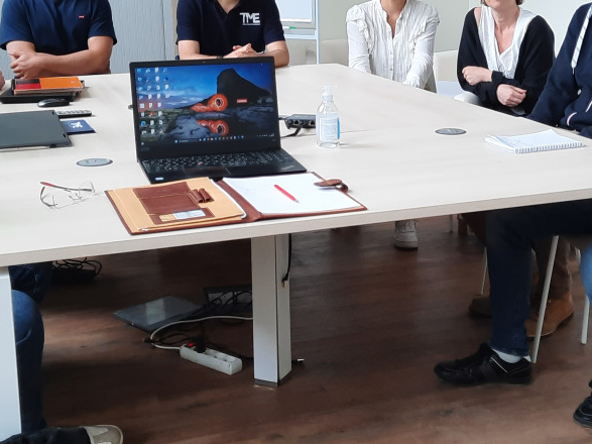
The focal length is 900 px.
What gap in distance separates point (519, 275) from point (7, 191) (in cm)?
137

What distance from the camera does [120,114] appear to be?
110 inches

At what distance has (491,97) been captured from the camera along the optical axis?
3601mm

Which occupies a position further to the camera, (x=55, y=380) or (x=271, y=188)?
(x=55, y=380)

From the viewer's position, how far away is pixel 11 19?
370cm

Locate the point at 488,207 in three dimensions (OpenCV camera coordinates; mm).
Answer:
(411, -33, 1920)

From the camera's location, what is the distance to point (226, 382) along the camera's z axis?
2.62m

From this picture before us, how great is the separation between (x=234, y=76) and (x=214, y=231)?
0.60m

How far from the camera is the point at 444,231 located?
3.93m

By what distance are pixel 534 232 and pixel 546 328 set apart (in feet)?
1.85

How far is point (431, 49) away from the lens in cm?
400

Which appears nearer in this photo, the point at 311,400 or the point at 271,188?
the point at 271,188

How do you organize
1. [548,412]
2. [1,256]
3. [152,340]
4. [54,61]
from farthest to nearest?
[54,61]
[152,340]
[548,412]
[1,256]

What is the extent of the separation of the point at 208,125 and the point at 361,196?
489 mm

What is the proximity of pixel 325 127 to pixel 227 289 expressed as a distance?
40.0 inches

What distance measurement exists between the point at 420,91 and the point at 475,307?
787 millimetres

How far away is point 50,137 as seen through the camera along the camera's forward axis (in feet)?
7.96

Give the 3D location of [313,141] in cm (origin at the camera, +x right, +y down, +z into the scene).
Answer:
(5, -22, 245)

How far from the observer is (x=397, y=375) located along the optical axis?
2632 mm

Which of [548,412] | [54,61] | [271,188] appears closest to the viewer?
[271,188]

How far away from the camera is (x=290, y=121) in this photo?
263cm

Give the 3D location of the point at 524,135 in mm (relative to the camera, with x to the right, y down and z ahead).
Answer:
(626, -237, 2439)
